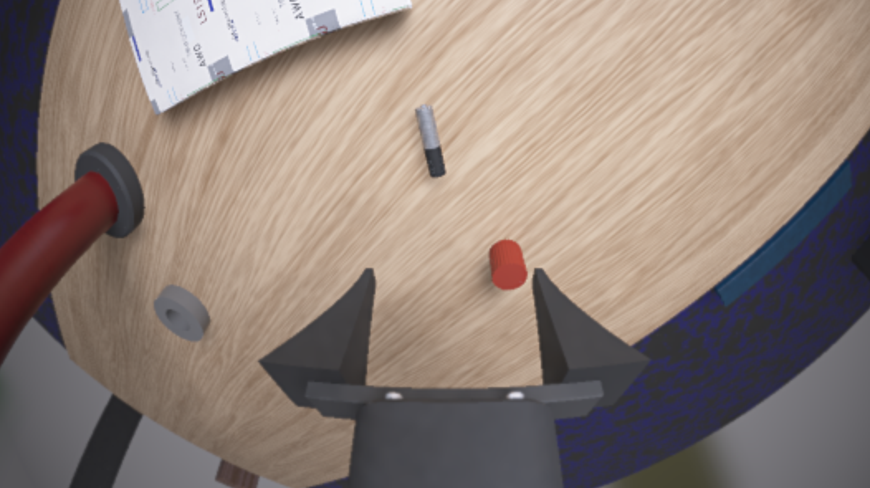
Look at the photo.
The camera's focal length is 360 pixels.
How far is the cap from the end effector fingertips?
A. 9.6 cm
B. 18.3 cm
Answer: A
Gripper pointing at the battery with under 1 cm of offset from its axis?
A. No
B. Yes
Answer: A
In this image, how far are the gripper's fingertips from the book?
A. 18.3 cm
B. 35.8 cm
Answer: A
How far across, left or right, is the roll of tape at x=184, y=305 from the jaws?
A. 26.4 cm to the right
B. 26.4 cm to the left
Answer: B
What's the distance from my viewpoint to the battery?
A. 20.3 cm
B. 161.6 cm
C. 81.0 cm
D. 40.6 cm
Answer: A
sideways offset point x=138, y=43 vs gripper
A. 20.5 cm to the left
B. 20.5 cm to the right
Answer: A
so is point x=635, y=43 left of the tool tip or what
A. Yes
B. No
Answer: B
